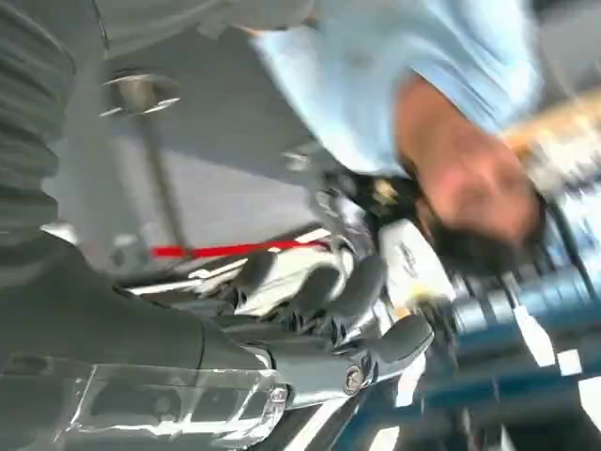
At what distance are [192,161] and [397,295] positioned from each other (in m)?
1.658

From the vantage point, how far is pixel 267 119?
2611 mm

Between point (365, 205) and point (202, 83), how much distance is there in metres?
1.021

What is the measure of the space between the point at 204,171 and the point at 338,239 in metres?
1.372

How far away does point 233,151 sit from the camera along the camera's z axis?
9.282ft

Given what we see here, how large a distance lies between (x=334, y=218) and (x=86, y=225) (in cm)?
108.8

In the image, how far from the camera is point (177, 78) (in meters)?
1.986

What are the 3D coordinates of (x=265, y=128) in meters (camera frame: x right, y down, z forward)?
(-0.227, -0.640, 2.704)

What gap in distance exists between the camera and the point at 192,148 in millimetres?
2608

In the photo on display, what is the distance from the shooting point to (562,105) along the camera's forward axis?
2056mm

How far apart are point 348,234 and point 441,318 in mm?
579

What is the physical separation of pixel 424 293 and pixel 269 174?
1980 millimetres

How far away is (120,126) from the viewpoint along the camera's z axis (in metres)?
2.119

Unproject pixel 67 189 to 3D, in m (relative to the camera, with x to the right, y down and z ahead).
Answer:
(-0.721, -0.112, 1.310)

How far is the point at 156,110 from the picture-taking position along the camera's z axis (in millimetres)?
2155

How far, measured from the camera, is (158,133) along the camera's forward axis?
2.333 m

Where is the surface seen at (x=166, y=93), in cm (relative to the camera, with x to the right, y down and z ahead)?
(-65.7, -65.2, 205.9)

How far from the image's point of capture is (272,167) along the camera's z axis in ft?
10.860
